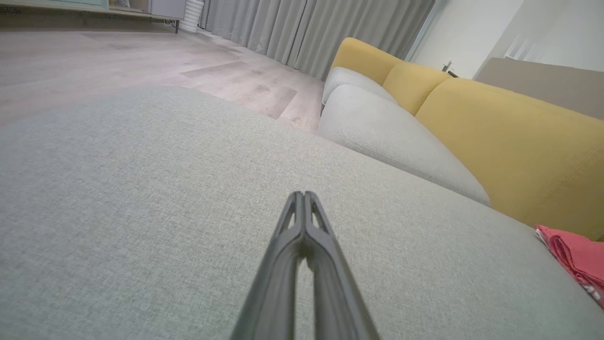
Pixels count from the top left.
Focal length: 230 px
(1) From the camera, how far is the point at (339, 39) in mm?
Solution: about 3097 mm
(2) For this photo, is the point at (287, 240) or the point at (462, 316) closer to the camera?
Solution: the point at (287, 240)
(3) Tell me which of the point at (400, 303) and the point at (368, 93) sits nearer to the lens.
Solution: the point at (400, 303)
